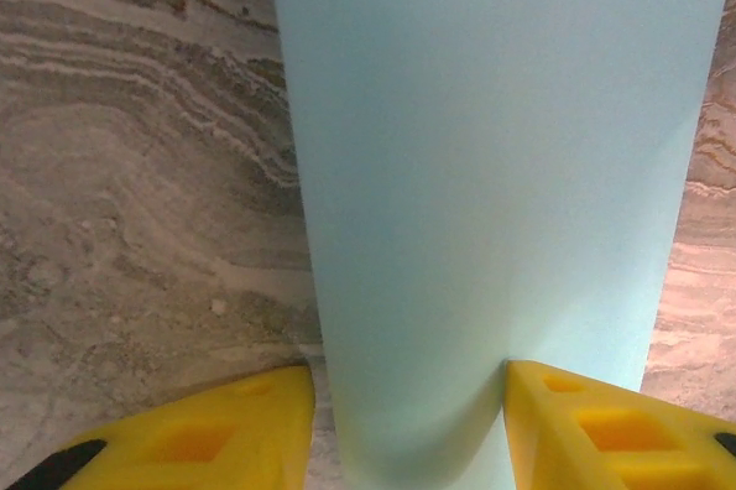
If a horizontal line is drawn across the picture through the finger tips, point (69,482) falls below it.
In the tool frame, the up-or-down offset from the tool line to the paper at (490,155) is 4 centimetres up.
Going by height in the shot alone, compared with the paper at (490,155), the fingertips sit lower.
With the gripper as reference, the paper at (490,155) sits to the right.
